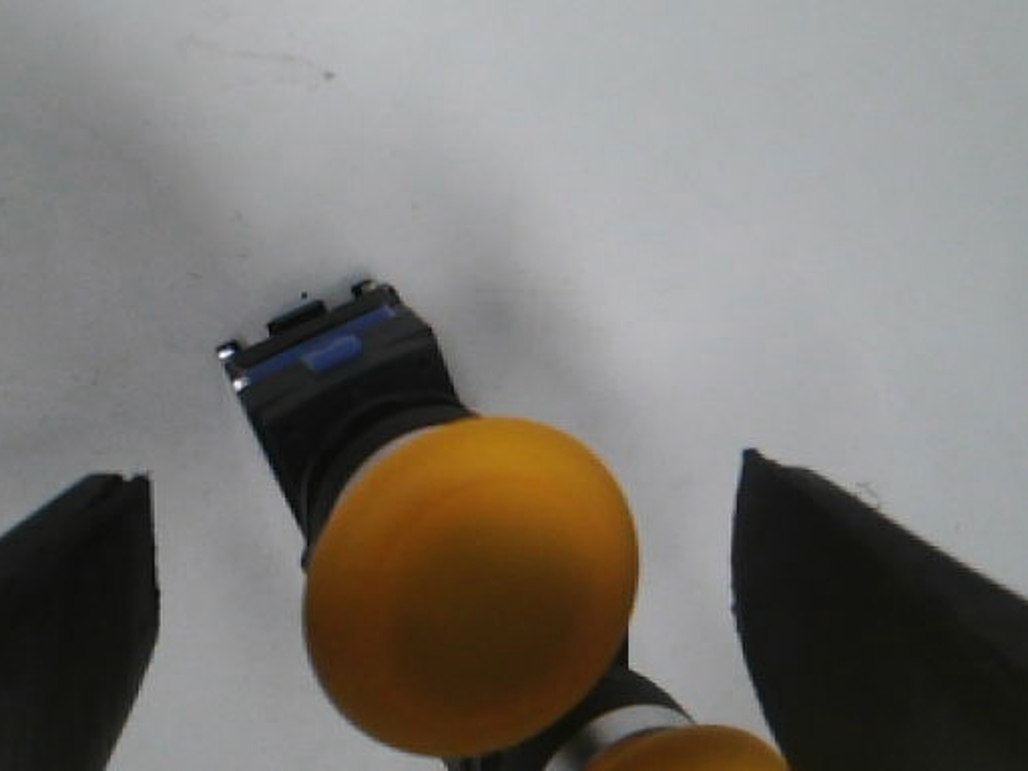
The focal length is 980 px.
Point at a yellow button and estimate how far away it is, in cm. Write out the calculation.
Location: (476, 565)
Edge pixels: (471, 418), (471, 753)
Size in the image = 753 - 418 = 335 px
Real size ≈ 3.6 cm
Depth = focal length * real size / size in the image = 980 * 3.6 / 335 = 10.5 cm
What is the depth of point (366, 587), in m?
0.100
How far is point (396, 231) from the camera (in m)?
0.174
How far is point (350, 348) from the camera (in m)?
0.143
